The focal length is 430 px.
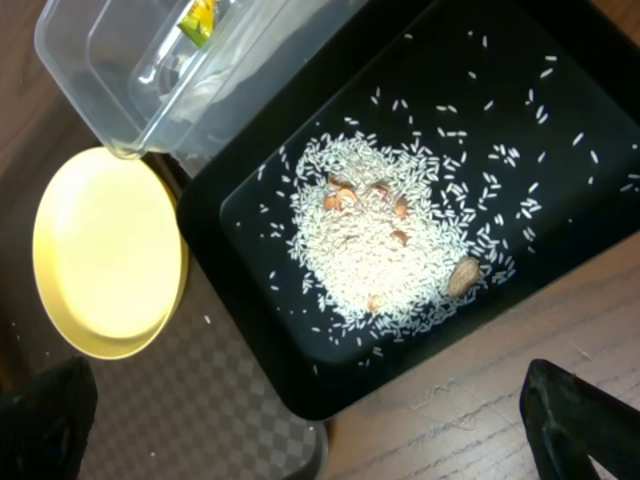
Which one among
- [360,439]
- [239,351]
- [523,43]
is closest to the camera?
[523,43]

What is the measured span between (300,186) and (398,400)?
16.5 centimetres

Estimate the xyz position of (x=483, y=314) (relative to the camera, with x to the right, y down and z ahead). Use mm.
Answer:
(97, 44, 260)

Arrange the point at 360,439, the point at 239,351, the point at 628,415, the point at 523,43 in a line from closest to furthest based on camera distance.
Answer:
the point at 628,415
the point at 523,43
the point at 360,439
the point at 239,351

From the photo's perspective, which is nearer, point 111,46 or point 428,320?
point 428,320

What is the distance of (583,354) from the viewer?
0.829 feet

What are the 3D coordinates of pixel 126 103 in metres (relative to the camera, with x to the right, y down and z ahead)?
(-0.138, -0.097, 0.300)

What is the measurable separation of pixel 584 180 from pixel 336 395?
0.21 metres

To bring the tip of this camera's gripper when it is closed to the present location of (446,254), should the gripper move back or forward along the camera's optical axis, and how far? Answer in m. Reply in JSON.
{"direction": "forward", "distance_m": 0.183}

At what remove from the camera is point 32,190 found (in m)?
0.44

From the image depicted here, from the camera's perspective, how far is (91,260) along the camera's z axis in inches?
15.87

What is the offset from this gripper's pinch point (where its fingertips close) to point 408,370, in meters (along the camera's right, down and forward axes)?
(0.058, 0.044, 0.170)

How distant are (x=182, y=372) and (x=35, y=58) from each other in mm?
361

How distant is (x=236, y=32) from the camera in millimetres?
240

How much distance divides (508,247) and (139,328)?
1.012 ft

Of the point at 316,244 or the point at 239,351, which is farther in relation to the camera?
the point at 239,351

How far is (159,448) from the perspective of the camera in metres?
0.38

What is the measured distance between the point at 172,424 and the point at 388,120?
30.9 centimetres

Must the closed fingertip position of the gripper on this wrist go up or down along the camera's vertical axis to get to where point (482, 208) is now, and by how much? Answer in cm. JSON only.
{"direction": "up", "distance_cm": 5.4}

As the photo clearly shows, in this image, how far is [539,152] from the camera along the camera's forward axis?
0.842ft

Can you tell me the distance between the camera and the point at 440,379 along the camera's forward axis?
0.934ft

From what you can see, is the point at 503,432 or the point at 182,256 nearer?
the point at 503,432

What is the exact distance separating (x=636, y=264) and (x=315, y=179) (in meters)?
0.20

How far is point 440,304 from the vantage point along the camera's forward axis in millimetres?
281

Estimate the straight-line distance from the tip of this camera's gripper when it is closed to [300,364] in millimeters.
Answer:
230

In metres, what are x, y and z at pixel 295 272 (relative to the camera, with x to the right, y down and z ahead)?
(-0.018, 0.024, 0.321)

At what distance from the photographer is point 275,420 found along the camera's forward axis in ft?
1.09
